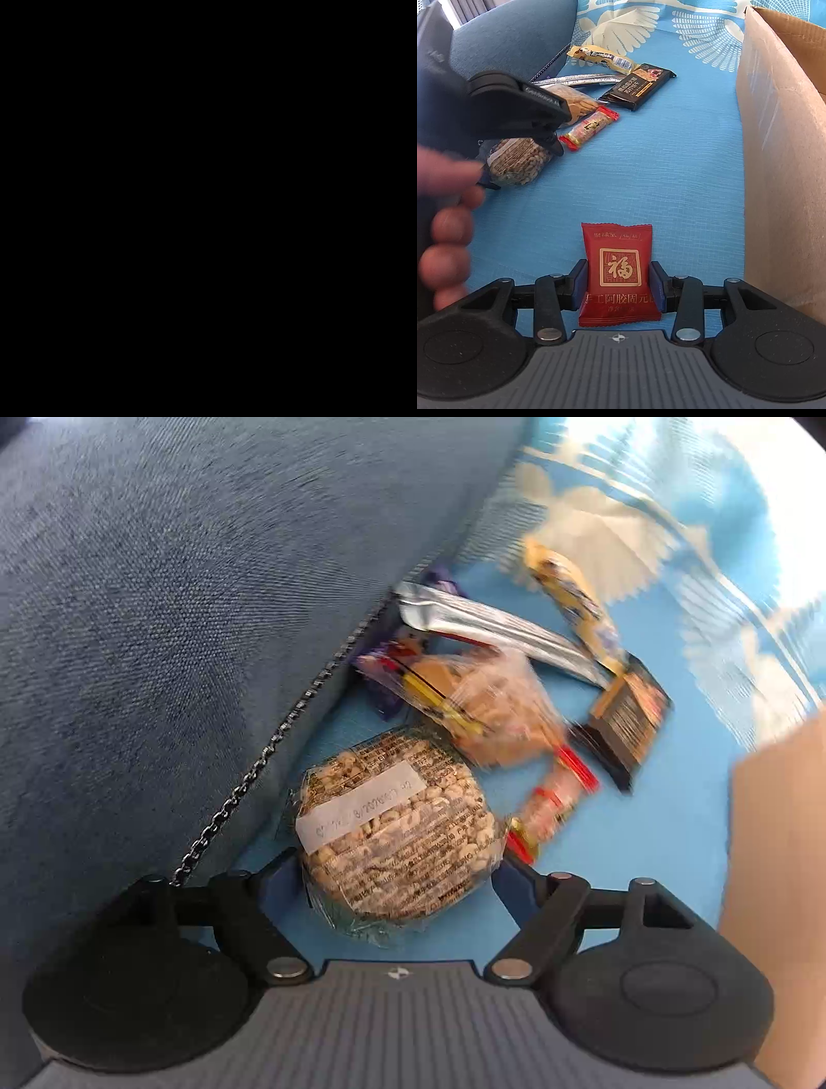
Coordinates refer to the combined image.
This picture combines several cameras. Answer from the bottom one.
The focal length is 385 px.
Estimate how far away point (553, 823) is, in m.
0.178
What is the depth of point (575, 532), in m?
0.243
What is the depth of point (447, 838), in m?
0.135
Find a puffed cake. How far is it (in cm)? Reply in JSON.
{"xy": [396, 826], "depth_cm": 13.5}
